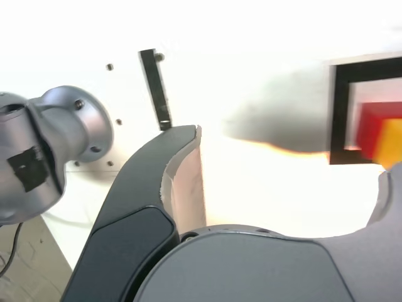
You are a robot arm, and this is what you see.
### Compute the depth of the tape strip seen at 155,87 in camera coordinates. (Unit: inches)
11.0 inches.

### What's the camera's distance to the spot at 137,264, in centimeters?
6.0 centimeters.

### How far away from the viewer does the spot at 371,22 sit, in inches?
8.0 inches.

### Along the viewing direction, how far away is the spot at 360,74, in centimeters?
22.3 centimeters.

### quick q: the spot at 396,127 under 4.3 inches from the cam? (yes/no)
No.

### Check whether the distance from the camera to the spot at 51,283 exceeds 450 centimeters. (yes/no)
No.

